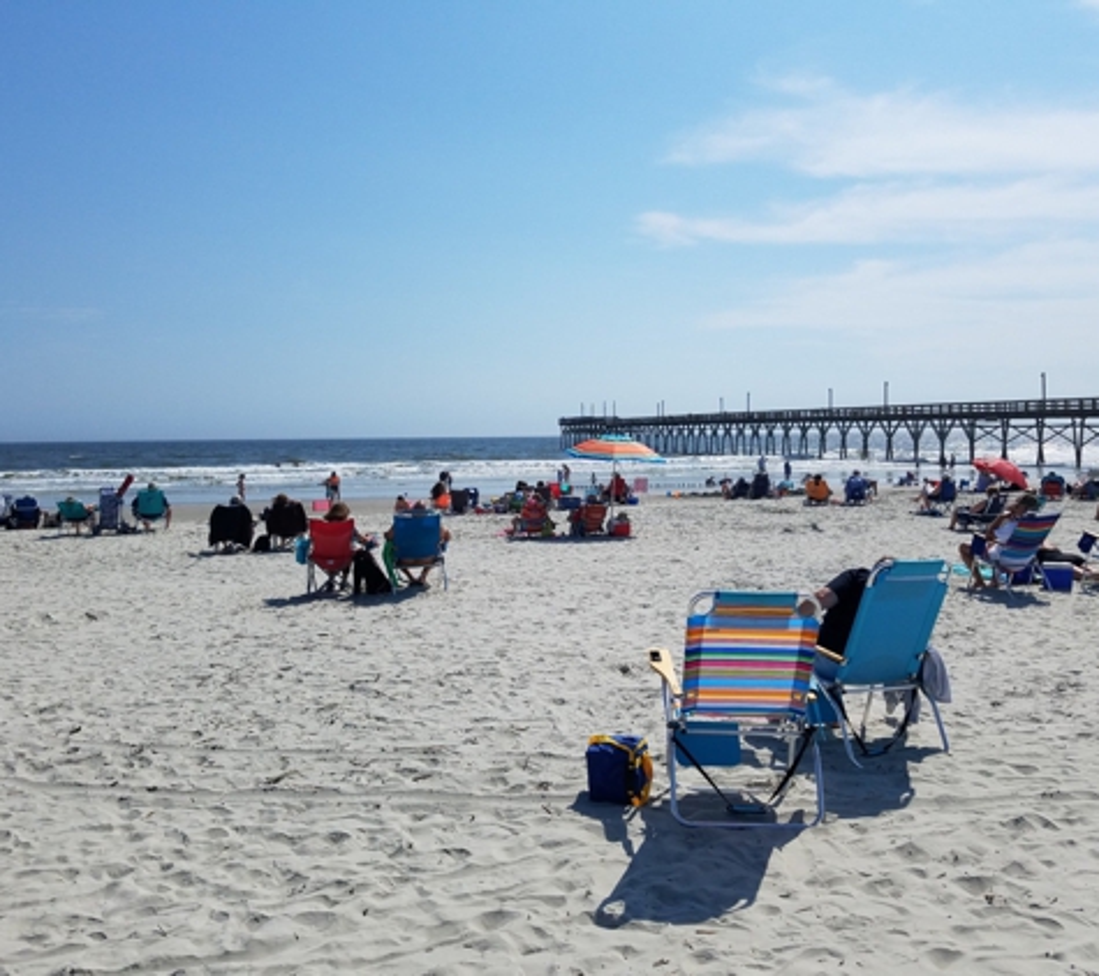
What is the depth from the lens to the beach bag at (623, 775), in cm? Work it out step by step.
Edge pixels: (619, 734), (619, 804)
Physical span parallel to the image plane ≈ 27.1 cm
Apparent span = 804 − 734 = 70 px
Focal length ≈ 1010 px
Distance = focal length × physical span ÷ apparent span = 1010 × 27.1 ÷ 70 = 391.0 cm
